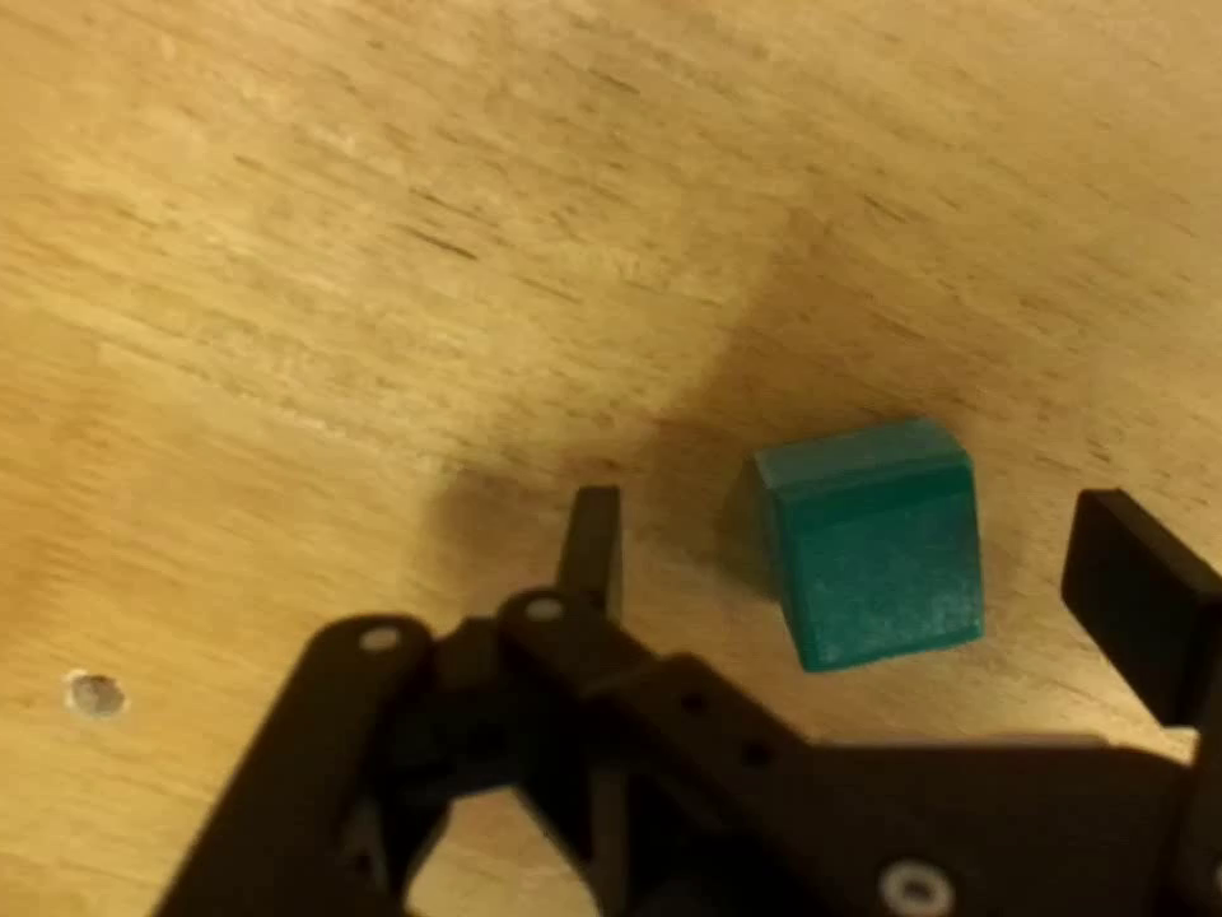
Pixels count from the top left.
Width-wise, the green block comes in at 35 millimeters.
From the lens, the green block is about 155 millimeters away.
